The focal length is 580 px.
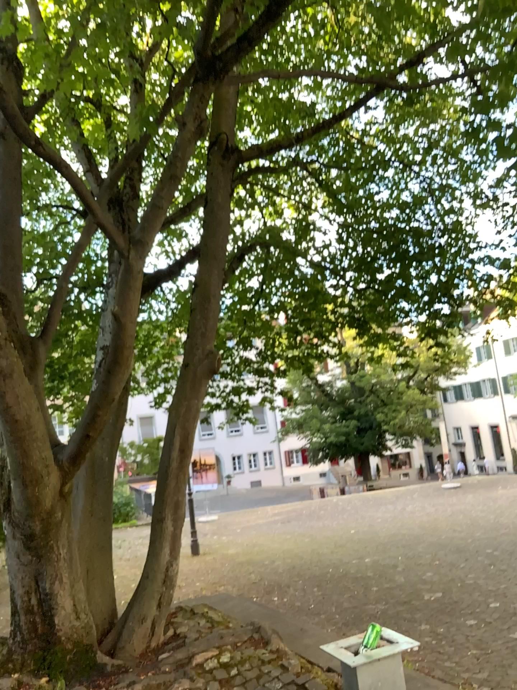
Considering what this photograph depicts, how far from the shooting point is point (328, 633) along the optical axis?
4402 millimetres

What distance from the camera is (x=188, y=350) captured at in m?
4.38

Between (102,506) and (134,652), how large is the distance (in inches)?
42.4

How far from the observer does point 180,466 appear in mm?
4418

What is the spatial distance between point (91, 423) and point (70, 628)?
4.80 feet

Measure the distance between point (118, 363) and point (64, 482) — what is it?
94 centimetres

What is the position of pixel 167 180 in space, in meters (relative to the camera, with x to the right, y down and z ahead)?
(-0.48, -0.84, 3.07)

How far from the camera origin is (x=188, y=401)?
172 inches

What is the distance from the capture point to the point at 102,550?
14.7ft

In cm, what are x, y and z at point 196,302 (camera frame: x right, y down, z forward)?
(-46, -27, 441)

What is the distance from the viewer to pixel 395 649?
274cm

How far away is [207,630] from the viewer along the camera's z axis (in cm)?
416

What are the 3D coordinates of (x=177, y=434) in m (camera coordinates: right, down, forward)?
(-0.61, 0.74, 4.43)

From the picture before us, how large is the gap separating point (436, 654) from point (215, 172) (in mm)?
3917

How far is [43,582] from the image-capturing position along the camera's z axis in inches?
149

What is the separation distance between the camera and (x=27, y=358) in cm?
323
